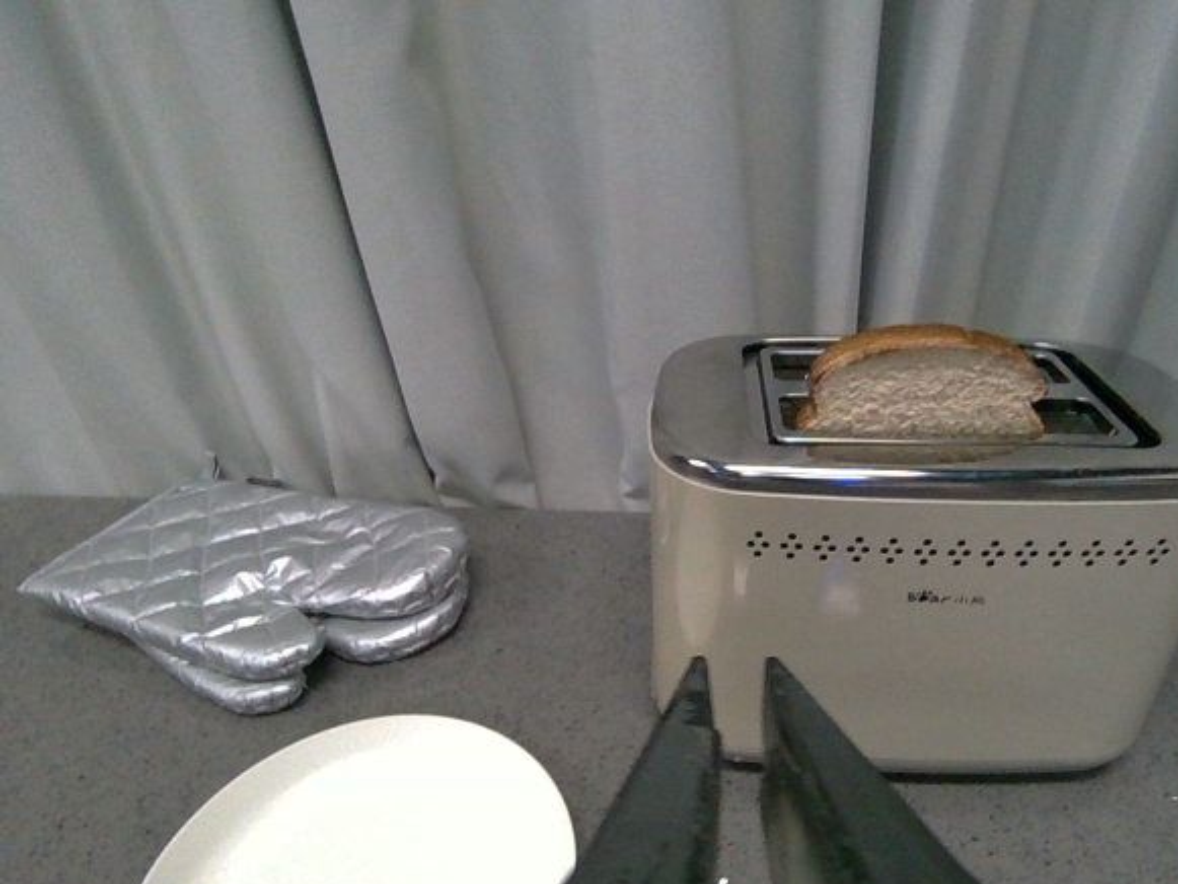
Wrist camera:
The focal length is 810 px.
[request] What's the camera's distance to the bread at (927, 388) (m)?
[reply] 0.331
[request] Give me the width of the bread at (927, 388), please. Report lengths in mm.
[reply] 48
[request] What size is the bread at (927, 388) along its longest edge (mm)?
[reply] 95
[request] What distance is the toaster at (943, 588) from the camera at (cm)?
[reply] 33.9
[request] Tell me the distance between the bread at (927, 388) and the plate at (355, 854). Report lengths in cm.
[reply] 33.4
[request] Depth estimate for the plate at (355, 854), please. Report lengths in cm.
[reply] 37.8
